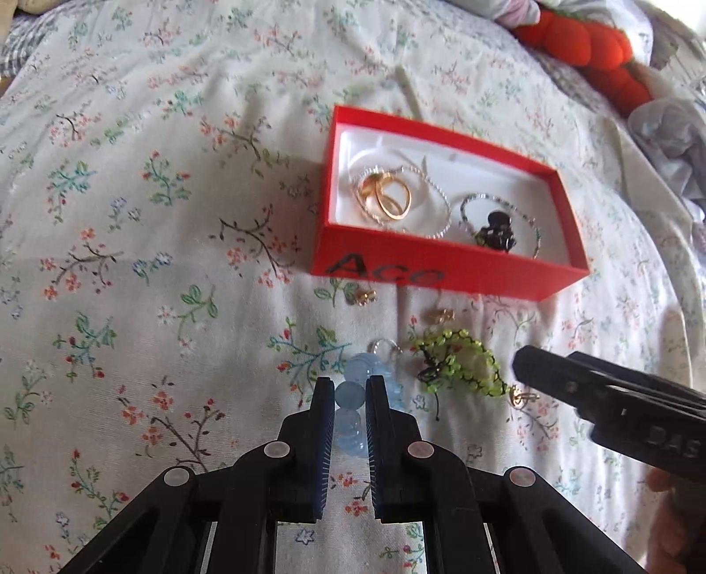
[request] the camera and the spot at <343, 214> less than 0.23 metres apart?
[reply] yes
[request] If I'm looking through this camera, how far away is the spot at <541, 337>?
[reply] around 0.214 metres
[request] Which one is more in the foreground, the spot at <191, 282> or the spot at <589, 300>?
[reply] the spot at <191, 282>
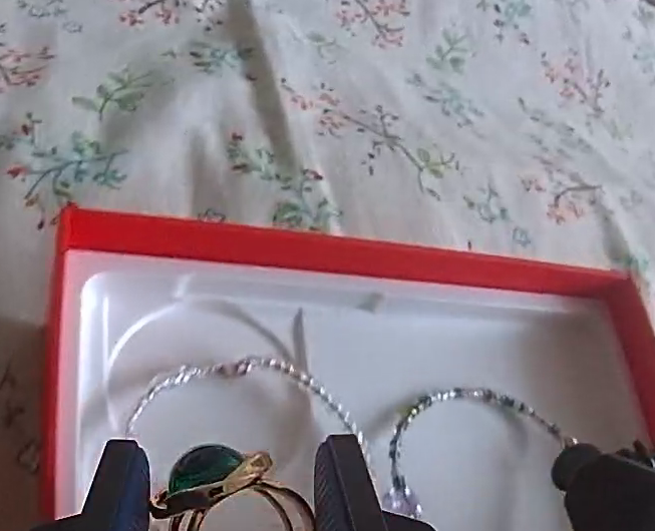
[request] the camera and the spot at <332, 389> less than 0.45 metres apart?
[reply] yes
[request] If I'm looking through this camera, how far away is the spot at <397, 324>?
[reply] around 0.207 metres
[request] Which one is more in the foreground, the spot at <465, 114> or the spot at <307, 167>?
[reply] the spot at <307, 167>
